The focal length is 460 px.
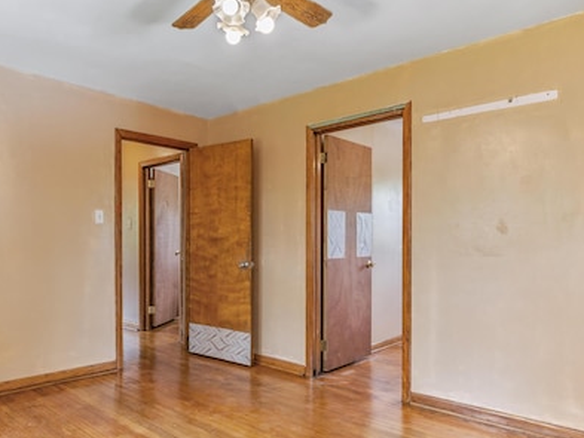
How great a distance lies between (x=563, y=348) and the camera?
9.07 ft

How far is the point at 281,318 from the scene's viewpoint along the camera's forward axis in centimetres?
406

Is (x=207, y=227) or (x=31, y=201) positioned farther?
(x=207, y=227)

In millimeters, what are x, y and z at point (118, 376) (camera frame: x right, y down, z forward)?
(-1448, 1311, 3585)

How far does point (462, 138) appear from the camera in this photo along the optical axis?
3.17 metres

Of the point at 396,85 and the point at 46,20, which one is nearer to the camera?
the point at 46,20

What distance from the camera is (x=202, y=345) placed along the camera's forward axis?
172 inches

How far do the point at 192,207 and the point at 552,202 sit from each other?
9.82ft

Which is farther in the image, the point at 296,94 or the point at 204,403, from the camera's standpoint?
the point at 296,94

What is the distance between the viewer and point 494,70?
10.2 feet

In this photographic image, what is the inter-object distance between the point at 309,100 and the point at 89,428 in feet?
9.78

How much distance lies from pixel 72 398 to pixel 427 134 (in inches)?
121

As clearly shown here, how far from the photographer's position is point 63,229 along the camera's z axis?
11.4 ft

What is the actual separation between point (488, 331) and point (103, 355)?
9.54 feet

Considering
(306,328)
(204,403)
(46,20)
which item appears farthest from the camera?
(306,328)

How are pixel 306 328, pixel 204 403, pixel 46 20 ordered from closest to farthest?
pixel 46 20
pixel 204 403
pixel 306 328

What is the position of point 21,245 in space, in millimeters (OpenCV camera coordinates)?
(-2037, 197, 3224)

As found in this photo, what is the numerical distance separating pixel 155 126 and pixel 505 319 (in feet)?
10.6

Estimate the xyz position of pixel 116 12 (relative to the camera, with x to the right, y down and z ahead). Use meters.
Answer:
(-0.97, -1.13, 2.51)

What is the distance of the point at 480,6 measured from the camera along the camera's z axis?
271 centimetres

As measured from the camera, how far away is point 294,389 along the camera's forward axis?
3.44 meters

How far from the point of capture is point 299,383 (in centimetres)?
360

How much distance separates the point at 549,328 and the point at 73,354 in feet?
10.9
